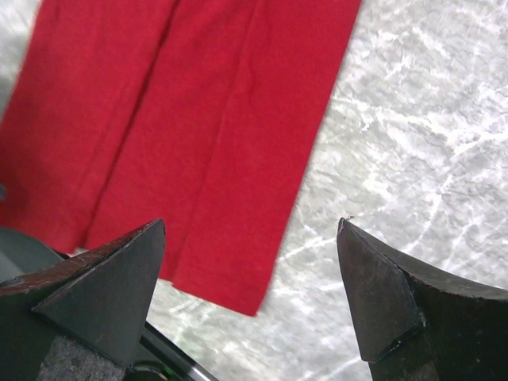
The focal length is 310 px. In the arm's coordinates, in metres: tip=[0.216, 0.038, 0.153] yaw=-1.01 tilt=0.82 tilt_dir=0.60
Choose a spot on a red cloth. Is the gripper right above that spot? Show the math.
Red cloth: pixel (175, 110)
Where the gripper would land: (263, 201)
Gap right in the image ≈ -0.081 m
Gap up in the image ≈ 0.083 m
Image right, in the arm's axes = (cos(yaw), sin(yaw)) = (cos(-1.01), sin(-1.01)) = (0.532, -0.847)
Image up, in the arm's axes = (-sin(yaw), cos(yaw)) = (0.847, 0.532)
Move = gap right × image right + gap up × image up = -0.081 × (0.532, -0.847) + 0.083 × (0.847, 0.532) = (0.027, 0.113) m
Goal = tip + move = (0.216, 0.038) + (0.027, 0.113) = (0.243, 0.151) m
Length of the move = √(0.027² + 0.113²) = 0.116 m
Lined up (within 0.02 m)? 0.116 ≥ 0.02, so no
